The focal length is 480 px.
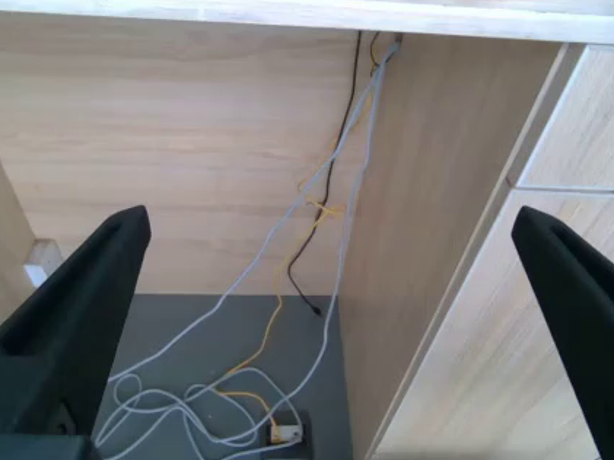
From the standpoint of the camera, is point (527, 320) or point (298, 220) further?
point (298, 220)

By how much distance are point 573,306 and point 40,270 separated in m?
1.149

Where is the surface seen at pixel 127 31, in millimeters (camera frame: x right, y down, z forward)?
(-289, -320, 789)

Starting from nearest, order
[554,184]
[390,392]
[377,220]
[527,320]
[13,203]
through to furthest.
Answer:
[554,184] → [527,320] → [390,392] → [377,220] → [13,203]

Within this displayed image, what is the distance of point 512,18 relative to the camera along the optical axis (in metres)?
0.295

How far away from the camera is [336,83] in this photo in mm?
859

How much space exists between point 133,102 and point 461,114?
0.598 metres

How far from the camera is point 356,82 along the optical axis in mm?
852

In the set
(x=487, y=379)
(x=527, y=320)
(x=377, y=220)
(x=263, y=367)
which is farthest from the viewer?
(x=263, y=367)

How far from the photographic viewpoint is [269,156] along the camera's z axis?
3.160 ft

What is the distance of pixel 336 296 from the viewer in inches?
49.30

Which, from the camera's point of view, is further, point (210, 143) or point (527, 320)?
point (210, 143)

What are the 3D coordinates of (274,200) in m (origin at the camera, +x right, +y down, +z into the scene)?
(-0.068, -0.062, 1.045)

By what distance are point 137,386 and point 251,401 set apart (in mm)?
260

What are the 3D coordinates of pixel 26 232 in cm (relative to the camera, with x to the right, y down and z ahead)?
(-60.6, 0.6, 105.0)

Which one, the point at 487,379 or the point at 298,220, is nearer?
the point at 487,379

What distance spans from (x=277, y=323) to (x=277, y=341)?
1.86 inches

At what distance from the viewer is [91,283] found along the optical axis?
0.096 meters

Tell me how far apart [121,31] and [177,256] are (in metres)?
0.540

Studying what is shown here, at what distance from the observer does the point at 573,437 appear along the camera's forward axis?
80.0cm

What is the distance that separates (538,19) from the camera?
0.974ft

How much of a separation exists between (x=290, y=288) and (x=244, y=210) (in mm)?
290

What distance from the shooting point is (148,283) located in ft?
4.059
